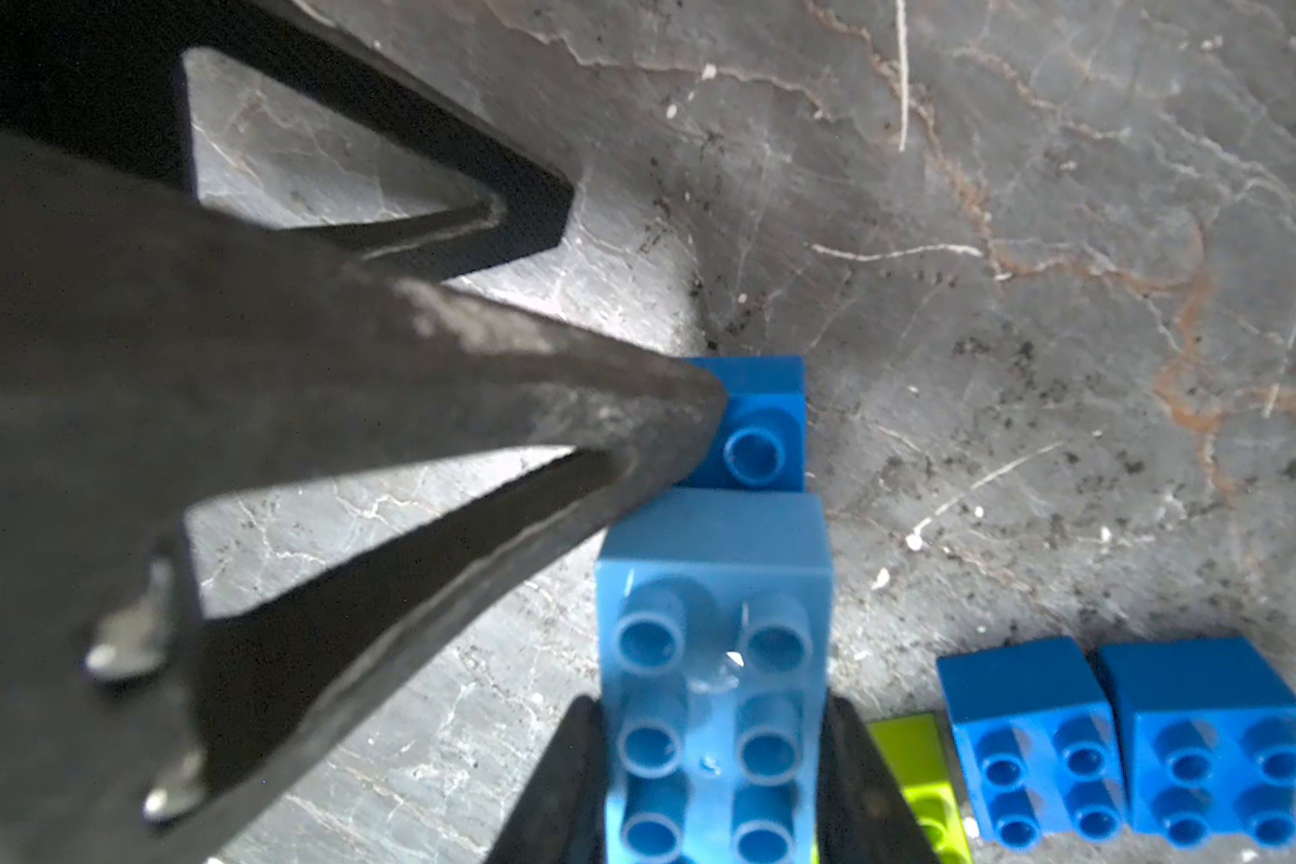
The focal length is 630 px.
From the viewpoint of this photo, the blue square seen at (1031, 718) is 13cm away.
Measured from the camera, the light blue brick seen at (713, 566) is 9cm away.
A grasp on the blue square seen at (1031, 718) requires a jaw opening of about 3cm.
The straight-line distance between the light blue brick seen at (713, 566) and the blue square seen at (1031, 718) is 9cm.
